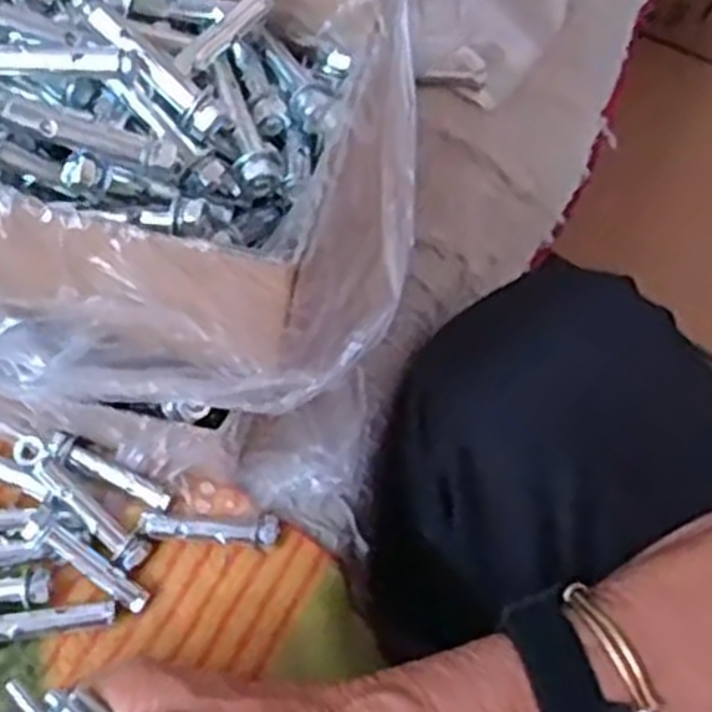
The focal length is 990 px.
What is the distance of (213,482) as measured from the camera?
414 millimetres

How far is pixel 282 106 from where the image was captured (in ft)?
1.102

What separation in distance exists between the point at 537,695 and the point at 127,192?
21.3 cm

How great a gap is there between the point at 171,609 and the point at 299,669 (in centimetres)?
5.7

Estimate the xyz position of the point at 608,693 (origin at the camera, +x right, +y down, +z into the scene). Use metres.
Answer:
(0.082, 0.111, 0.342)

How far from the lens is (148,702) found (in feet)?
1.082

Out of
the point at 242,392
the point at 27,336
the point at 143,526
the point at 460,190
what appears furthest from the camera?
the point at 460,190

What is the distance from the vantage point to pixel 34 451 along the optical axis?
1.339 ft

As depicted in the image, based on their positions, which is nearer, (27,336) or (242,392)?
(27,336)

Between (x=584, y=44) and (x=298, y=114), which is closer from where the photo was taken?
(x=298, y=114)

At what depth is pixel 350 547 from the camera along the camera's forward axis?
0.431 meters

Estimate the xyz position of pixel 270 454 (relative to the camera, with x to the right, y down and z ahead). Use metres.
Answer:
(-0.036, 0.040, 0.409)

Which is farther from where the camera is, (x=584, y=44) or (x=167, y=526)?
(x=584, y=44)

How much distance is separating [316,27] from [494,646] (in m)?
0.226

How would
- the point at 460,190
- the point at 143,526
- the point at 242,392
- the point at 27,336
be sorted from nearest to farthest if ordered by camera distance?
the point at 27,336
the point at 242,392
the point at 143,526
the point at 460,190

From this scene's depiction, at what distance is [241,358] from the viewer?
316 mm

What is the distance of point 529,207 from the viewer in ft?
1.698

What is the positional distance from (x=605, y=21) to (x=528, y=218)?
127mm

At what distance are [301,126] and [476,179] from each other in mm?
185

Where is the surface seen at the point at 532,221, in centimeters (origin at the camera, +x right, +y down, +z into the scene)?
(9.0, -7.0, 51.9)

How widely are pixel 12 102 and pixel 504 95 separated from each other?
0.296 m

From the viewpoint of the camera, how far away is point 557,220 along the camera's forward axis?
1.718 feet

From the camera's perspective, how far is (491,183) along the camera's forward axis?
507 millimetres
